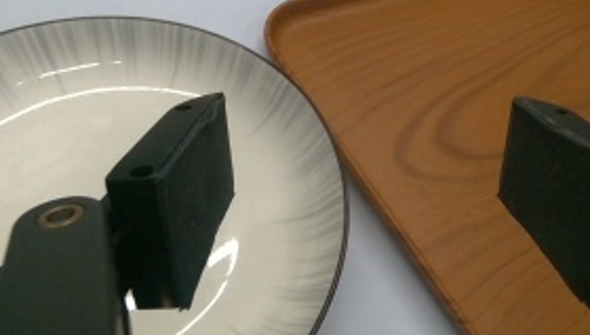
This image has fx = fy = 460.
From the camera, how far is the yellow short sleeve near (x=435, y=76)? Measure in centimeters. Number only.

Not found.

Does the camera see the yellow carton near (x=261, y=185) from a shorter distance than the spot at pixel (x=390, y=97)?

Not in this picture.

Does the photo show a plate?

Yes.

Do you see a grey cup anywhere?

No.

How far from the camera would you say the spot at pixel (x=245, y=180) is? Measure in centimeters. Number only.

20.3

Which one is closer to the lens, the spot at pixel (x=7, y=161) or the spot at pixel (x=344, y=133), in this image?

spot at pixel (x=7, y=161)

